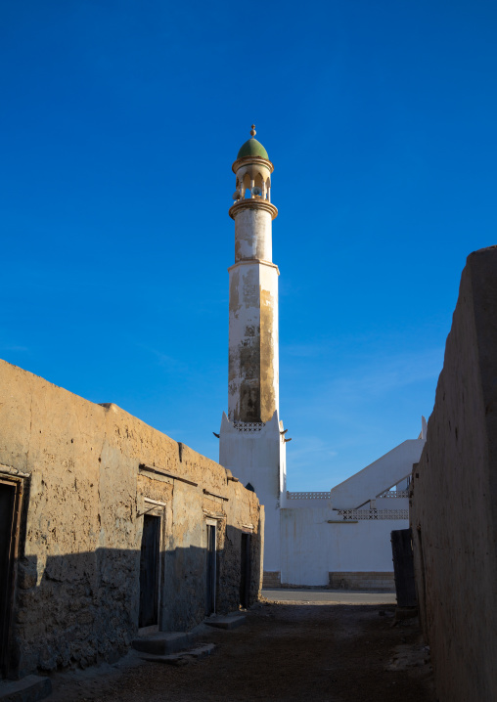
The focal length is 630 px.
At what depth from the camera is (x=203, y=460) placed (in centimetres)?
973

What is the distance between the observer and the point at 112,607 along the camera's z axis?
6.32 metres

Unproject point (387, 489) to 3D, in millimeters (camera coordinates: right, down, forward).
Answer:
(5130, 5094, 23203)

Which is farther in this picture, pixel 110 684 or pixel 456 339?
pixel 110 684

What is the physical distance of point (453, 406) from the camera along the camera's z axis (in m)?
3.32

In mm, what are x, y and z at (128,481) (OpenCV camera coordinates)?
(-1306, 1423, 6871)

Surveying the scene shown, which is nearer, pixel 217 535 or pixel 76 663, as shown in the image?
pixel 76 663

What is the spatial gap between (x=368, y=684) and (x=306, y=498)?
19.0 m

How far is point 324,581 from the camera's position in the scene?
21.3m

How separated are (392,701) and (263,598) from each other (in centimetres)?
970

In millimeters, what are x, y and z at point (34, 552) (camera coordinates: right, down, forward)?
(-1720, 1626, 5074)

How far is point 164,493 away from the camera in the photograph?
26.1ft

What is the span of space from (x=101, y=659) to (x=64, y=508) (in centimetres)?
162

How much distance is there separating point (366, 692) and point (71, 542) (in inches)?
113

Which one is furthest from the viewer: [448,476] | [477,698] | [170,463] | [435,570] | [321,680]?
[170,463]

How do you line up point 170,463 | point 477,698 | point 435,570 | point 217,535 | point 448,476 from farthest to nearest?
point 217,535, point 170,463, point 435,570, point 448,476, point 477,698

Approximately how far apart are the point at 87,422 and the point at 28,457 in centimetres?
99

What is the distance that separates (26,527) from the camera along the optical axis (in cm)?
499

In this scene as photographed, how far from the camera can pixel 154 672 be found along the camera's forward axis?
20.1 feet

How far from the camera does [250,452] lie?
23953 mm

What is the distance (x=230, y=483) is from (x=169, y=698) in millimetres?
6221

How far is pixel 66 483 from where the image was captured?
561 cm

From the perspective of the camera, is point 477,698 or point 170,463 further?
point 170,463
